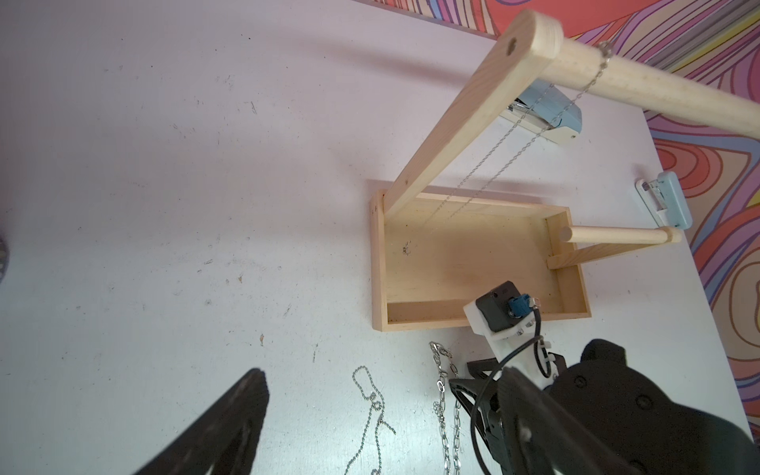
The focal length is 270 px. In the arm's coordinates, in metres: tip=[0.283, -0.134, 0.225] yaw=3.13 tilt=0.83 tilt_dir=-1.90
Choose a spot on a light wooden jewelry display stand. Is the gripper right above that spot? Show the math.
Light wooden jewelry display stand: pixel (453, 255)
Going straight down, the gripper lands at: (319, 344)
Error right in the picture ≈ 0.170 m
Error up in the picture ≈ 0.101 m
Picture right, in the arm's axes = (cos(yaw), sin(yaw)) = (cos(3.13), sin(3.13)) = (-1.000, 0.012)
Picture up, in the arm's axes = (-sin(yaw), cos(yaw)) = (-0.012, -1.000)
Move = error right × picture right + error up × picture up = 0.170 × (-1.000, 0.012) + 0.101 × (-0.012, -1.000) = (-0.171, -0.099) m
New position = tip + move = (0.283, -0.134) + (-0.171, -0.099) = (0.112, -0.233) m
Length of the move = √((-0.171)² + (-0.099)²) = 0.198 m
Lined up (within 0.02 m)? 0.198 ≥ 0.02, so no
